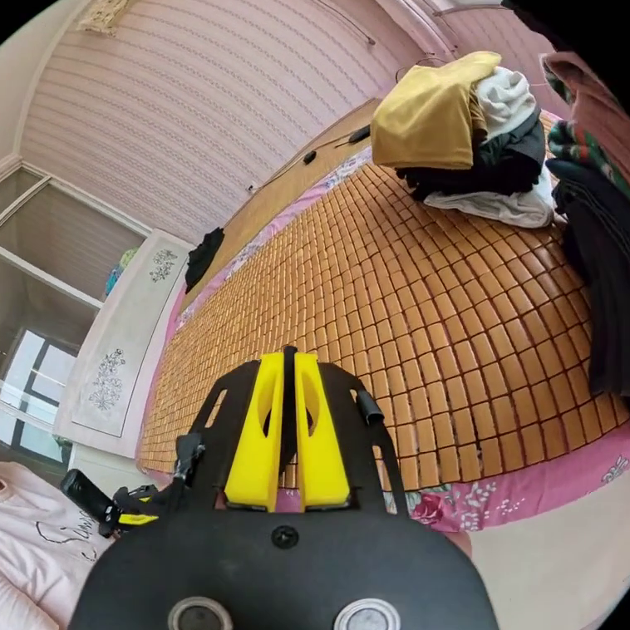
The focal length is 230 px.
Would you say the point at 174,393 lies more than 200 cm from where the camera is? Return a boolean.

false

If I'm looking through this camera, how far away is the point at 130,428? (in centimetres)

It's roughly 121.6 cm from the lens.

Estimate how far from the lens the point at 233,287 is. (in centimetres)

The point at 233,287 sits about 105.0 cm away.

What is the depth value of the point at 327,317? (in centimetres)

50.8 cm or so.

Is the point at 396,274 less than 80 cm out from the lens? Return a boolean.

true

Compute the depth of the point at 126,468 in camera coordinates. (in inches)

Approximately 43.0 in.

